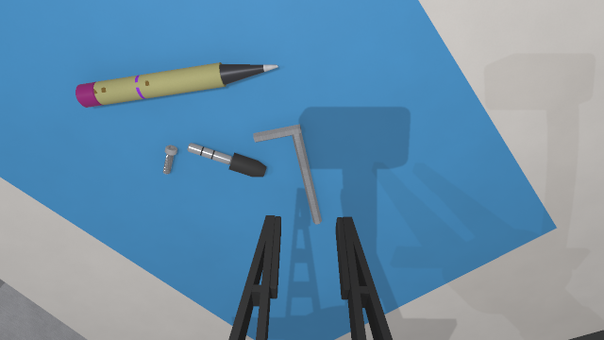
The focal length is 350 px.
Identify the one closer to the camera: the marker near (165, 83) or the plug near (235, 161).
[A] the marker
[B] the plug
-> [A]
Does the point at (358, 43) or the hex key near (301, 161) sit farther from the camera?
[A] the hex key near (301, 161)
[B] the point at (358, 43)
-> [A]
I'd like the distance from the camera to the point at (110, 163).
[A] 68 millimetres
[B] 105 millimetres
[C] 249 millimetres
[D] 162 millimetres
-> [C]
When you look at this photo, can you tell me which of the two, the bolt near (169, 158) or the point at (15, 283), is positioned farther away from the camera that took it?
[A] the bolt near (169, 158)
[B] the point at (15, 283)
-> [B]
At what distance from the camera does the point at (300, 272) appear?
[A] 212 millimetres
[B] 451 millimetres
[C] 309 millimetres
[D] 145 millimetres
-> [C]
